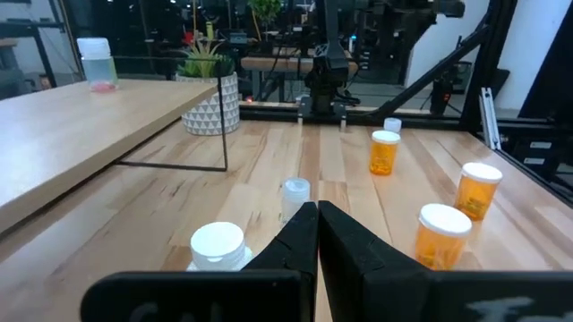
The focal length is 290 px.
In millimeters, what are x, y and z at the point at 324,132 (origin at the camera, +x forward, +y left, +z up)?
(676, -82, 74)

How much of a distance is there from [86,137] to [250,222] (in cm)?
20.7

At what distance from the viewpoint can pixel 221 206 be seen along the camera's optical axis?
1.323 feet

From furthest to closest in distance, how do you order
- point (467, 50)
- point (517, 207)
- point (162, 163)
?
point (467, 50) > point (162, 163) > point (517, 207)

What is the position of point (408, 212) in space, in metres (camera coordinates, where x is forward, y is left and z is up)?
(0.400, -0.166, -0.067)

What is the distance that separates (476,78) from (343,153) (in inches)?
15.59

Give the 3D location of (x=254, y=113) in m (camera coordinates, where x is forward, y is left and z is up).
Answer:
(0.745, 0.088, 0.132)

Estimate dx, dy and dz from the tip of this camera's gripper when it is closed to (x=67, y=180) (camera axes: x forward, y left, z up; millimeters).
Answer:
(67, 147, 9)

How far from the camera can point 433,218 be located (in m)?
0.272

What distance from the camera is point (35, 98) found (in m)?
0.326

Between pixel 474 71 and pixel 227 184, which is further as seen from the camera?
pixel 474 71

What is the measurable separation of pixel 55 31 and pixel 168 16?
1126mm

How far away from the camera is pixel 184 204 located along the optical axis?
406 mm

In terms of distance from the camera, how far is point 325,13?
0.634 metres

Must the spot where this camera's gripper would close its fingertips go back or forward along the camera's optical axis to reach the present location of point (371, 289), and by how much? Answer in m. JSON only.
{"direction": "back", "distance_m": 0.056}

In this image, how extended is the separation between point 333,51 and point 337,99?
0.551ft

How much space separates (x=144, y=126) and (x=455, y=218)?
0.977 ft

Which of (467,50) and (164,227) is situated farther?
(467,50)

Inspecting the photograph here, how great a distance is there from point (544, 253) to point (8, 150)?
20.66 inches

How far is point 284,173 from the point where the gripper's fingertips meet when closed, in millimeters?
381

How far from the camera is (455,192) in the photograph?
45.0 cm

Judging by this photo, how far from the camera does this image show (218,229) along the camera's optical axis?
22.6 centimetres

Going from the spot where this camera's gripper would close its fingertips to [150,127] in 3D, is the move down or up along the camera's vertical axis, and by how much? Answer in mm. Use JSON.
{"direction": "up", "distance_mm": 53}

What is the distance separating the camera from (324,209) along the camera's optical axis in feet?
0.316

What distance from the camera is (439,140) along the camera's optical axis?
2.130 ft

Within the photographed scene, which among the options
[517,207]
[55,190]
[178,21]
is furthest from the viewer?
[178,21]

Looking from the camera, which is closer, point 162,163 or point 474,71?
point 162,163
